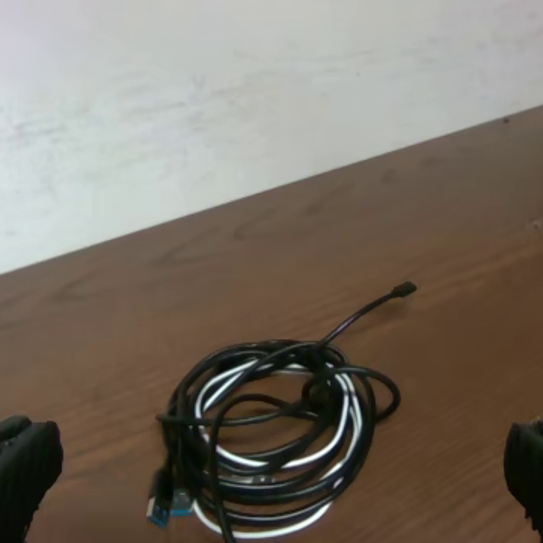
**How far are the fingers' ends from the small plug seen at (163, 487)?
A: 22.4 centimetres
B: 42.7 centimetres**
A: 22.4 centimetres

